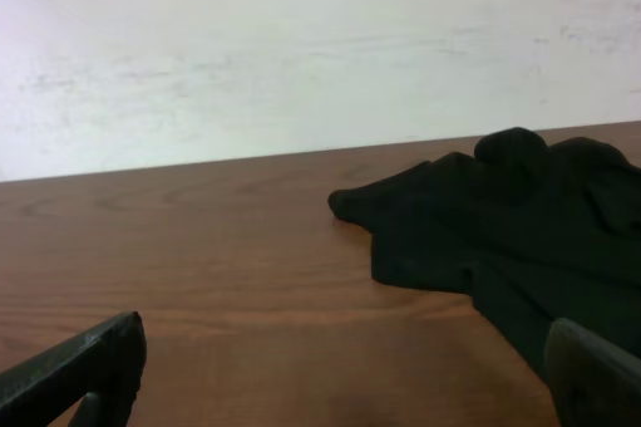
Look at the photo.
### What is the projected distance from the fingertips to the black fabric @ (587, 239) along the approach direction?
0.230 m.

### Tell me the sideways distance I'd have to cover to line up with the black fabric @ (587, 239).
Right by 0.206 m.

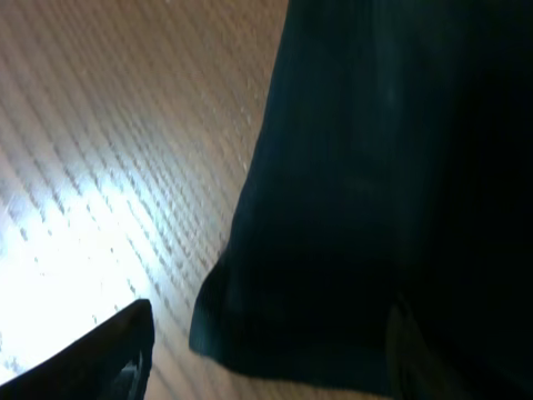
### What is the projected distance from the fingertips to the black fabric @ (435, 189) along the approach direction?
0.042 m.

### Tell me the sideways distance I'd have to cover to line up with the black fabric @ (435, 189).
Right by 0.056 m.

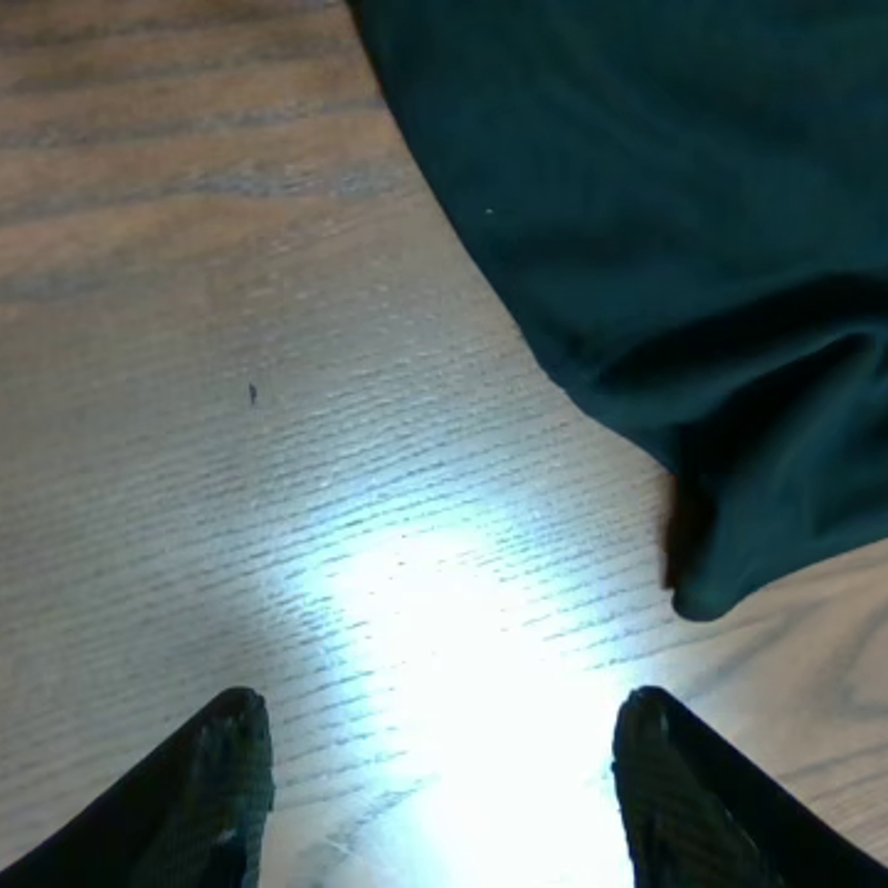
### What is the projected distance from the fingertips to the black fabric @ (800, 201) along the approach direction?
0.183 m.

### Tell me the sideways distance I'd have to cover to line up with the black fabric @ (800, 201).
Right by 0.109 m.

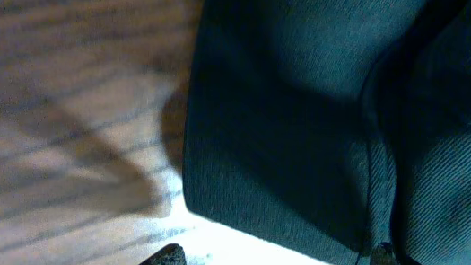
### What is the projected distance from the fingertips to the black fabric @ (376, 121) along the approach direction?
0.031 m.

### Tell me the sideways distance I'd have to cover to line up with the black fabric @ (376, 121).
Right by 0.036 m.

